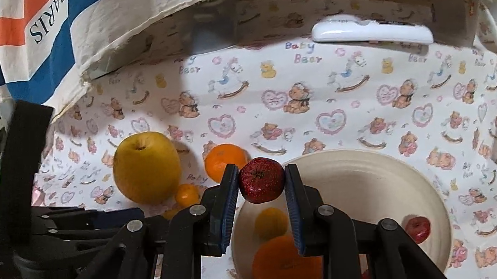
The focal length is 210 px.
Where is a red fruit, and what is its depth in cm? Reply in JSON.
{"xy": [262, 177], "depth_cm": 11.3}
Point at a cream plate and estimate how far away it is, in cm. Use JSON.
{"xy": [371, 186], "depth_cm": 19.3}
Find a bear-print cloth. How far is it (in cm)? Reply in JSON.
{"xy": [283, 96], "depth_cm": 23.3}
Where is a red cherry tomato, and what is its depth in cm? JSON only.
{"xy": [417, 228], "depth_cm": 12.3}
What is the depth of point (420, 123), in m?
0.224
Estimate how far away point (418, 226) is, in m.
0.124
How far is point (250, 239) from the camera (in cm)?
15.8
